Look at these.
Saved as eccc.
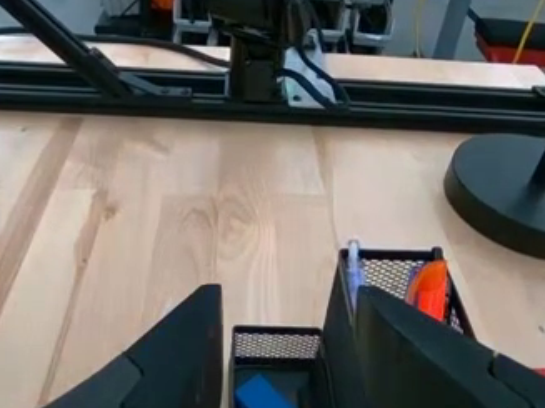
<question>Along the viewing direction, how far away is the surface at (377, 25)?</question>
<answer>approx. 216.0 centimeters</answer>
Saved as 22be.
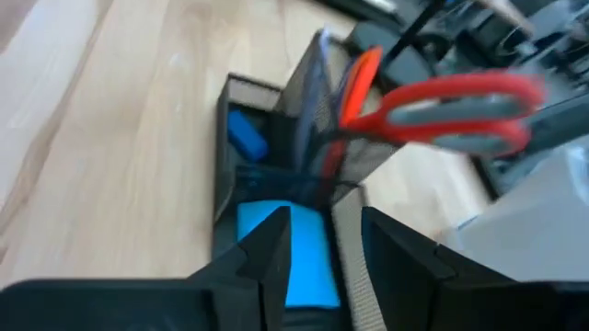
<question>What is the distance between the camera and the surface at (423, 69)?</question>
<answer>approx. 49.4 centimeters</answer>
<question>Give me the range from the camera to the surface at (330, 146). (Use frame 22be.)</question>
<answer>approx. 18.8 centimeters</answer>
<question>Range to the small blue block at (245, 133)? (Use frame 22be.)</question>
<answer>approx. 25.9 centimeters</answer>
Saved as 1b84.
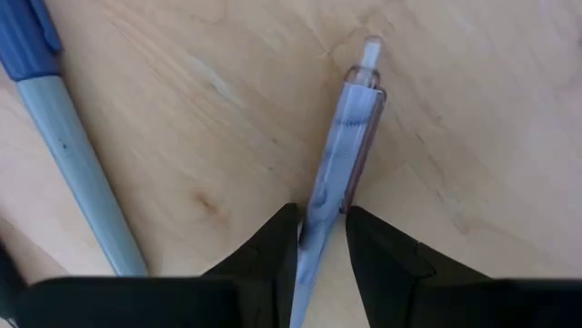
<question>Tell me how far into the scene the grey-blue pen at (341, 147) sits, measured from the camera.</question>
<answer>approx. 8.5 centimeters</answer>
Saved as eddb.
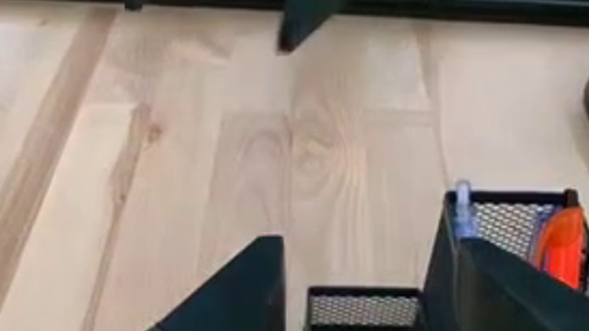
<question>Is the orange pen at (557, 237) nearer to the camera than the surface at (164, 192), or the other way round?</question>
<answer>the orange pen at (557, 237)</answer>
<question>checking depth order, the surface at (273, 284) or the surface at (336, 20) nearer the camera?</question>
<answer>the surface at (273, 284)</answer>
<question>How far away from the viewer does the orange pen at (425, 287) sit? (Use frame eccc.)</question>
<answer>approx. 24.6 centimeters</answer>
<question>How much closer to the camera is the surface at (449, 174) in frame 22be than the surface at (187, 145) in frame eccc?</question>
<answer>11.3 centimeters</answer>
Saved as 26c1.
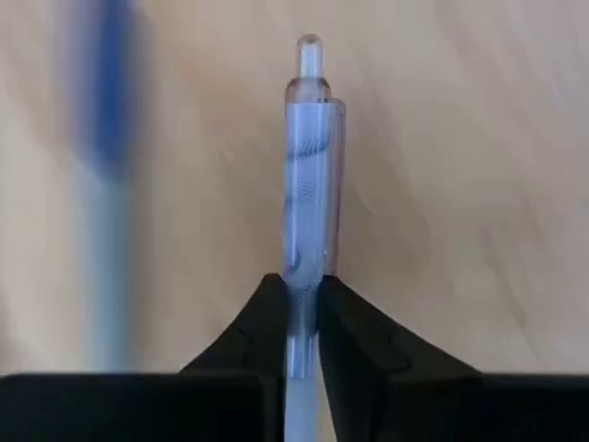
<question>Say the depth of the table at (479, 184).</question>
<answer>approx. 11.4 centimeters</answer>
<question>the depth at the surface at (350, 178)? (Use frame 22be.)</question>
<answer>approx. 22.1 centimeters</answer>
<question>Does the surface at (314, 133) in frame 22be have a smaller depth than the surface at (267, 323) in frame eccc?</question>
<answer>yes</answer>
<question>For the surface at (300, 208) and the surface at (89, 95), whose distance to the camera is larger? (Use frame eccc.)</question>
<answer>the surface at (89, 95)</answer>
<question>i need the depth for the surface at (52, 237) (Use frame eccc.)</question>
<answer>approx. 40.0 centimeters</answer>
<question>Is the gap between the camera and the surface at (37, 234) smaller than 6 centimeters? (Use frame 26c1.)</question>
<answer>no</answer>
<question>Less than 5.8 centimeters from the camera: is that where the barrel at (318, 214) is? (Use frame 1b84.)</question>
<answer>no</answer>
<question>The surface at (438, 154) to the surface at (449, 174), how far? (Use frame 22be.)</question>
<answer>approx. 3.1 centimeters</answer>
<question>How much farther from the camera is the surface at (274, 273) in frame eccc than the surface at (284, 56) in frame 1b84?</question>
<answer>31.5 centimeters</answer>
